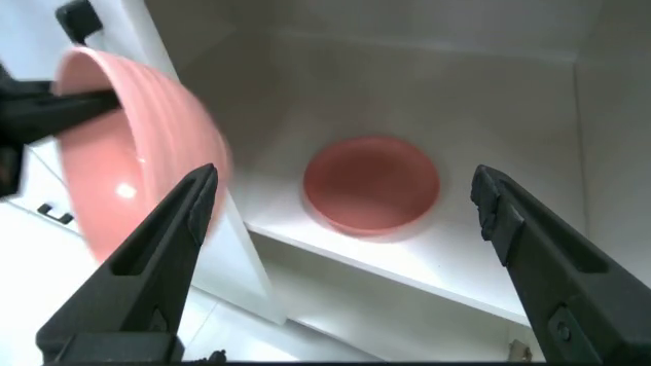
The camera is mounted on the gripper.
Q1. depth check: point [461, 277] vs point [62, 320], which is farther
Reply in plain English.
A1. The more distant is point [461, 277].

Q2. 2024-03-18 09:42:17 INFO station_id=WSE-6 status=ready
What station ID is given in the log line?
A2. WSE-6

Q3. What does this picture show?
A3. A black gripper is in front of an open white cabinet with a round pink dish on its shelf, while another black gripper at the left holds a second pink dish.

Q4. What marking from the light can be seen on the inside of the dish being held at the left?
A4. There is a small bright white spot of reflected light on it.

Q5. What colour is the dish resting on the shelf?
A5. It is pink.

